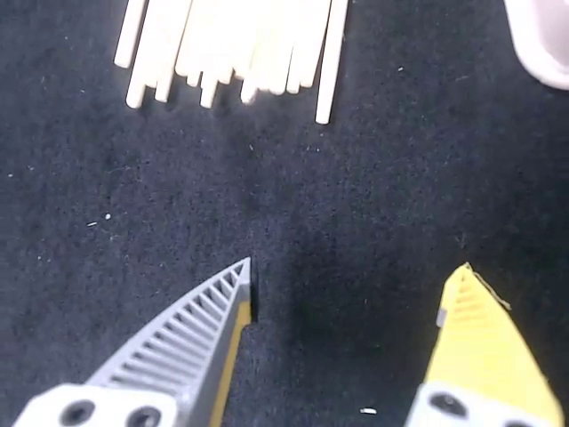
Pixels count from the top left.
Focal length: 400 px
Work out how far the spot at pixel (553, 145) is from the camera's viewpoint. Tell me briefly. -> About 12.9 cm from the camera.
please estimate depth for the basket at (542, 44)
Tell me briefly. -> I'd say 13.0 cm.
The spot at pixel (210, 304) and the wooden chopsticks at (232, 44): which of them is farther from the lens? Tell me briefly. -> Probably the wooden chopsticks at (232, 44).
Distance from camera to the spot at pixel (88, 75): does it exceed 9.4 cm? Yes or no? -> yes
